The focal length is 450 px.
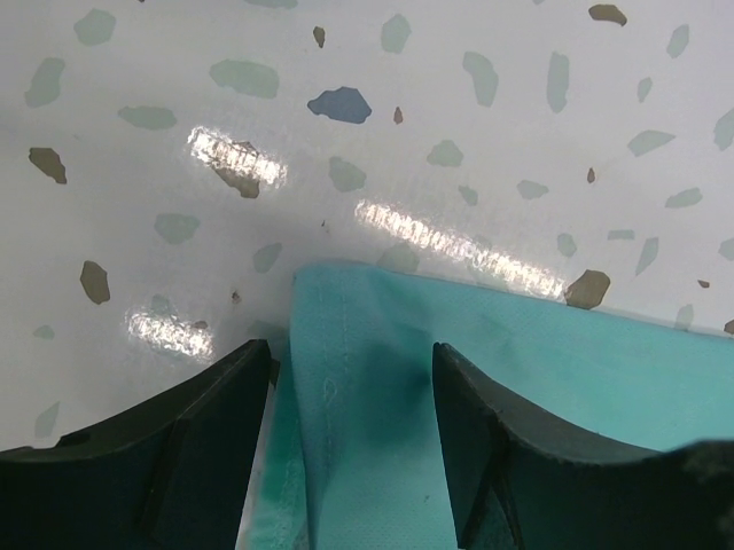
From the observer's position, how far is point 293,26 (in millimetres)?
138

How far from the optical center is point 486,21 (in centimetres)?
14.6

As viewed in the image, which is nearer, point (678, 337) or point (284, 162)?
point (284, 162)

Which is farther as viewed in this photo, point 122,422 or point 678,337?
point 678,337

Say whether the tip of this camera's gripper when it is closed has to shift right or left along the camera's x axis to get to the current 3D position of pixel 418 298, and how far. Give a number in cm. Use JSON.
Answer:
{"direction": "right", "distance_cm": 2.3}

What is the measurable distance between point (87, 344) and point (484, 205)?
0.140 metres

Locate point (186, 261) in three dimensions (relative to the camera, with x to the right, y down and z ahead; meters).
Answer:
(-0.061, -0.005, 0.144)

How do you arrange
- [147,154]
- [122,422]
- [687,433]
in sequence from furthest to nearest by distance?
[687,433]
[147,154]
[122,422]

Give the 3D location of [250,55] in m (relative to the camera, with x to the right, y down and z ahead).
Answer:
(-0.038, -0.069, 0.138)

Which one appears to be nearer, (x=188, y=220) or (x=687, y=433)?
(x=188, y=220)

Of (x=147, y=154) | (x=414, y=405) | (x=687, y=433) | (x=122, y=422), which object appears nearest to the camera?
(x=122, y=422)

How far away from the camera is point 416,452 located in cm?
16.0

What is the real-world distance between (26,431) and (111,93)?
113 millimetres

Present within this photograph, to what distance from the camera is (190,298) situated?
0.146 metres

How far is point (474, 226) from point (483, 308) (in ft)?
0.096

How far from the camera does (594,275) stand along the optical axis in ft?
0.538

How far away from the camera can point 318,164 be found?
0.145 meters

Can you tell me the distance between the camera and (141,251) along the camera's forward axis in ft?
0.466

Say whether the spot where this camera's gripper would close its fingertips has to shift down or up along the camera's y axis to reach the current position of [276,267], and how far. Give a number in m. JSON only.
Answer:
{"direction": "up", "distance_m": 0.028}

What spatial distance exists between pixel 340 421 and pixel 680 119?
163mm

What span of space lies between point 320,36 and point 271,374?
0.112 metres

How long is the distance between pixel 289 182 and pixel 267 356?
0.187ft

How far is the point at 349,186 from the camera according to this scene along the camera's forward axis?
148 millimetres

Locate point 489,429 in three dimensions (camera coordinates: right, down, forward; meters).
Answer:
(0.021, 0.027, 0.080)

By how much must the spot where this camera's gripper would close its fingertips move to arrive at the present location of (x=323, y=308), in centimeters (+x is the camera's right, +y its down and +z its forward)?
(-0.9, -1.4, 0.1)

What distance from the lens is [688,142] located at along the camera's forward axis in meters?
0.161

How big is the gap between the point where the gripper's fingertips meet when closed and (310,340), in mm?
14
